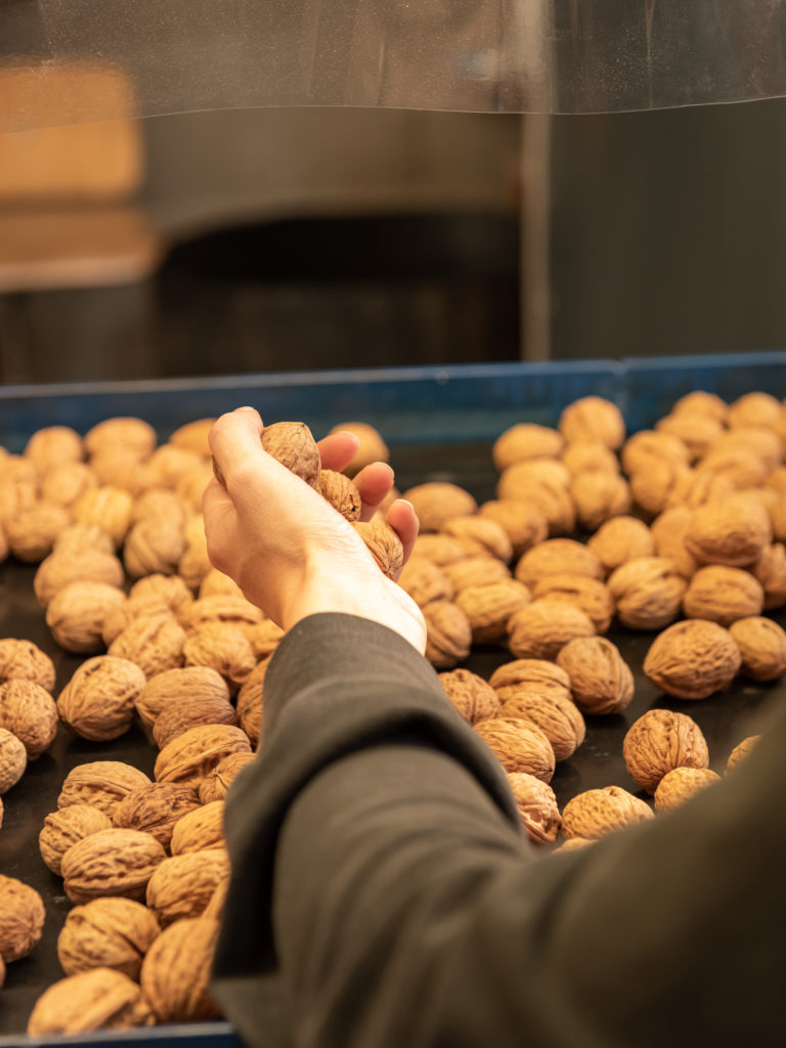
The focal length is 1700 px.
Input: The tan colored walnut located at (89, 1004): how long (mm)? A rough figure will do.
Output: 41 millimetres
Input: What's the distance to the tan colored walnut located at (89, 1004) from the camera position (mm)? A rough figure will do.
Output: 608 millimetres
